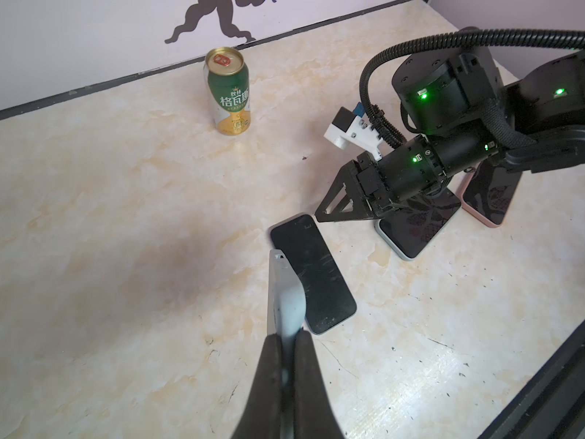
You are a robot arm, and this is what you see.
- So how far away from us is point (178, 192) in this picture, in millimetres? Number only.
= 375
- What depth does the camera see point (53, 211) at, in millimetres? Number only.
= 342
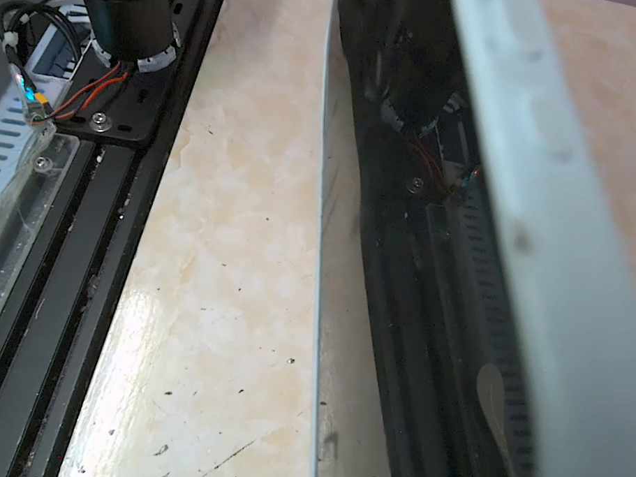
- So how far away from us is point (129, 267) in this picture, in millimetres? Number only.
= 335
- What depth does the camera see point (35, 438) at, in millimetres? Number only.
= 277
